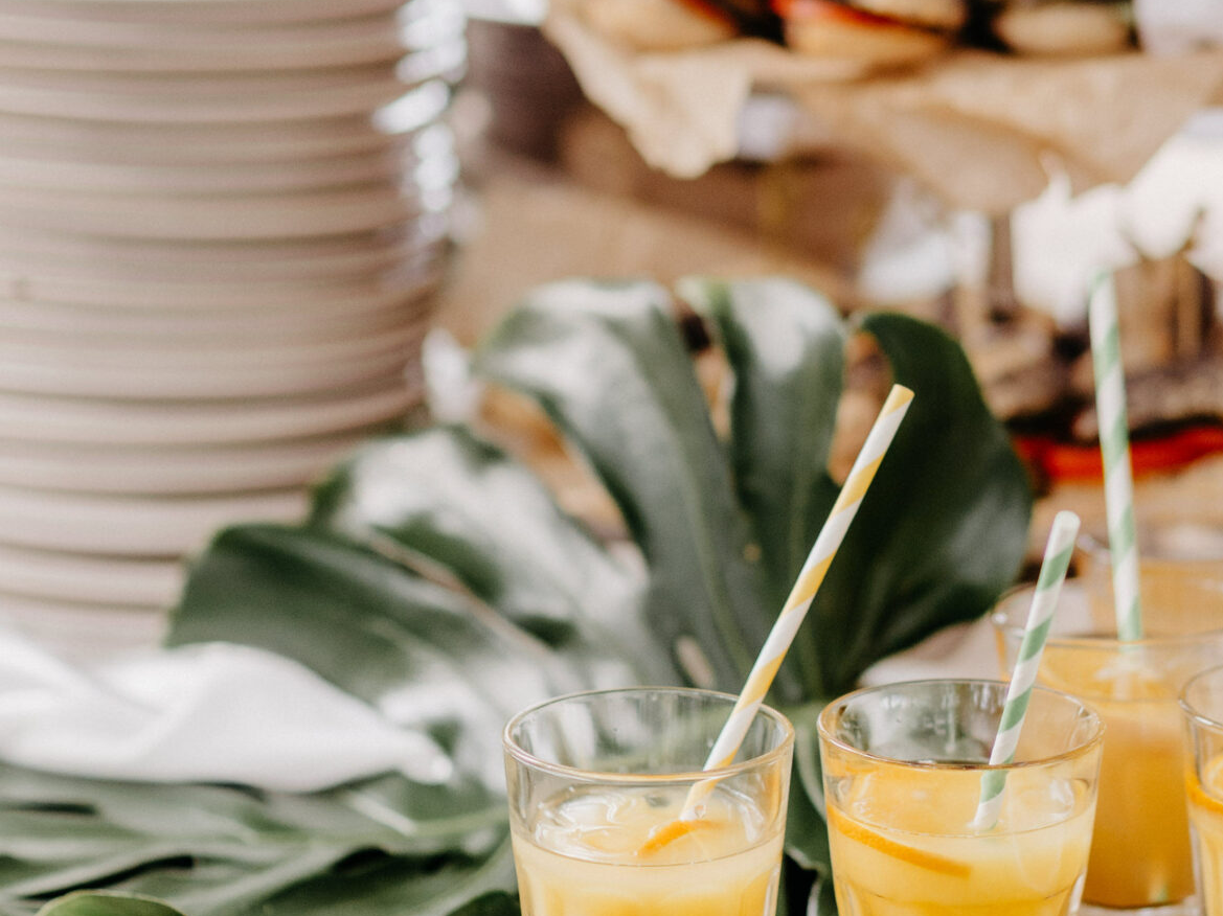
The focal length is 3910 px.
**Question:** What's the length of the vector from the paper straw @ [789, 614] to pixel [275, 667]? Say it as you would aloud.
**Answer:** twenty-two centimetres

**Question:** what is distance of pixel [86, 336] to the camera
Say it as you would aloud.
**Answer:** one hundred twenty-one centimetres

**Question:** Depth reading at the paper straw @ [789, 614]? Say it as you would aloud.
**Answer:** ninety-three centimetres

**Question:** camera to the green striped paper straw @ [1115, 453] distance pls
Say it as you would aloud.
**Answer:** one hundred two centimetres

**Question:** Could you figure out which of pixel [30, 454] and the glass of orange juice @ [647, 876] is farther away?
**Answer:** pixel [30, 454]

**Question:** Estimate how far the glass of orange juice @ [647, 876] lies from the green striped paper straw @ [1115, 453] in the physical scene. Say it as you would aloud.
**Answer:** nineteen centimetres

